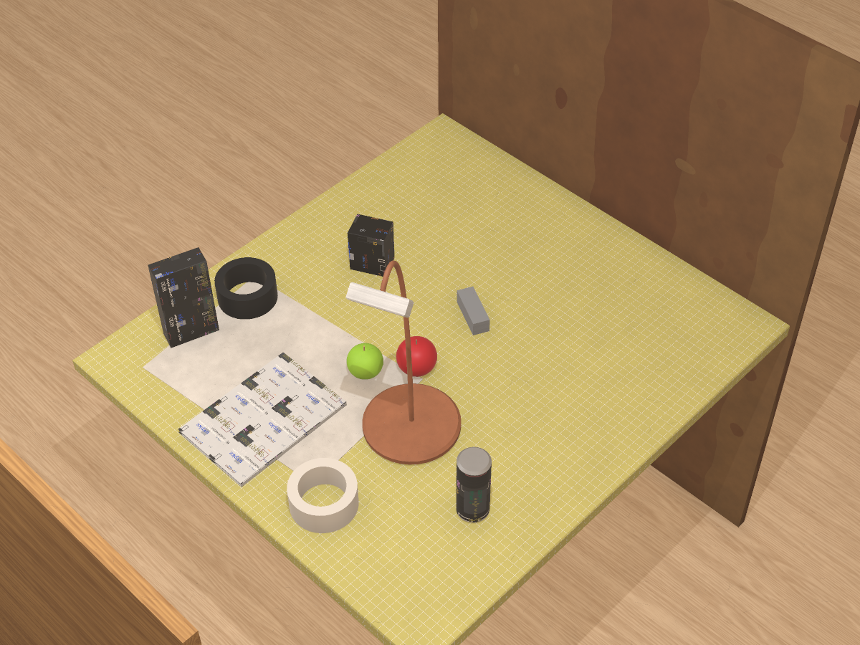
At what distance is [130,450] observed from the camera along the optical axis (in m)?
3.02

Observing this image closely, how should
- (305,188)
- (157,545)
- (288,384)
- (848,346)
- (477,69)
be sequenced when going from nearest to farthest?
(288,384)
(477,69)
(157,545)
(848,346)
(305,188)

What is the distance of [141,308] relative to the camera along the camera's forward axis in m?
3.31

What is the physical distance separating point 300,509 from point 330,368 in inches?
12.96

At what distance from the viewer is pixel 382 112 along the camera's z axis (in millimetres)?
3799

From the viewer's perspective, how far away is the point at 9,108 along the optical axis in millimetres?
3826

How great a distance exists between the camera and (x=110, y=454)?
301.5cm

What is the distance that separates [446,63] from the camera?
106.77 inches

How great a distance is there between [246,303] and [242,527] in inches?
26.50

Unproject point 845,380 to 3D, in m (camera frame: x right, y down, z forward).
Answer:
(0.953, 0.134, 3.138)

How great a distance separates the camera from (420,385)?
90.71 inches

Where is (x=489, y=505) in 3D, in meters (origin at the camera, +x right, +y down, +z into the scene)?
(0.094, 0.287, 2.142)

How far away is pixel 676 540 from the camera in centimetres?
285.3

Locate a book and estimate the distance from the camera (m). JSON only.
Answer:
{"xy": [261, 418], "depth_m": 2.271}

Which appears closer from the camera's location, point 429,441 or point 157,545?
point 429,441

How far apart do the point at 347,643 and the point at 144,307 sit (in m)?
1.05

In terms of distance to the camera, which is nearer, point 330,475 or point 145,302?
point 330,475

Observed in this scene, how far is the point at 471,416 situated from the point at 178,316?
1.744ft
